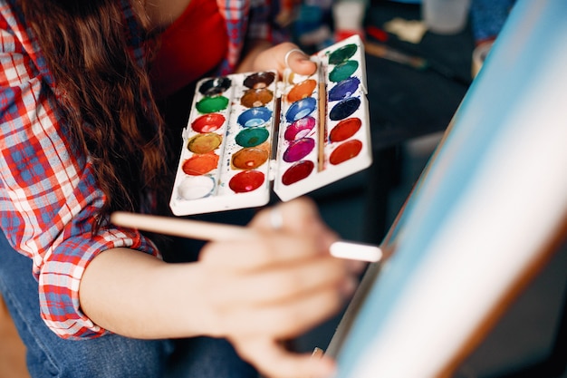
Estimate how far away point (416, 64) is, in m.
0.877
